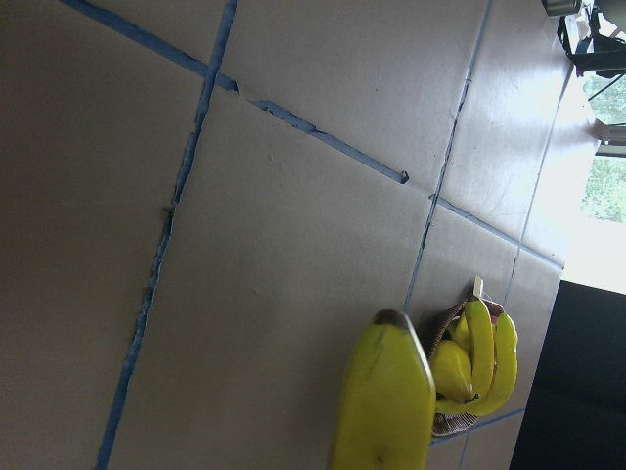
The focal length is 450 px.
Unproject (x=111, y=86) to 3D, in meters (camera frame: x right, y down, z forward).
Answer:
(-0.132, -0.099, 0.298)

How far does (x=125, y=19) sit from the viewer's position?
0.973 feet

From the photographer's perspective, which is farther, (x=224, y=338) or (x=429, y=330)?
(x=429, y=330)

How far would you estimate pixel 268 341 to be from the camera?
452 millimetres

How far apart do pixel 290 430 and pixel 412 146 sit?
368 millimetres

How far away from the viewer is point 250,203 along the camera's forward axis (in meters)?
0.403

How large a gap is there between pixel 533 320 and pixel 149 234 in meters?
1.065

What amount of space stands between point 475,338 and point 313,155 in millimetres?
385

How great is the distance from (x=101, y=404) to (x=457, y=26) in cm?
59.3

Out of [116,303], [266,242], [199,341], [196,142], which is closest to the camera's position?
[116,303]

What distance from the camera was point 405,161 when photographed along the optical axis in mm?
570

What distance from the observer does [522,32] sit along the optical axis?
758 millimetres

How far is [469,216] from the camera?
29.07 inches

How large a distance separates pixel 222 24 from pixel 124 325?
0.783ft

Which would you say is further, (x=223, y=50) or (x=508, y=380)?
(x=508, y=380)

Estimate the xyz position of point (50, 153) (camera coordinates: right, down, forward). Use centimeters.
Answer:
(-16.2, -5.2, 28.0)

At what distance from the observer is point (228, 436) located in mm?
437

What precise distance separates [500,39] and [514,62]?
0.074 m

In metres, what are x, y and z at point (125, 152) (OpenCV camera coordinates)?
(-0.129, -0.059, 0.313)

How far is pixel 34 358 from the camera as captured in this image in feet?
0.968

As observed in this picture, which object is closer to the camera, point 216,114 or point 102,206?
point 102,206

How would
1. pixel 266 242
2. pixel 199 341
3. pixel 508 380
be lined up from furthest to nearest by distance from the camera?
pixel 508 380 > pixel 266 242 > pixel 199 341

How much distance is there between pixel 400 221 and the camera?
1.934ft
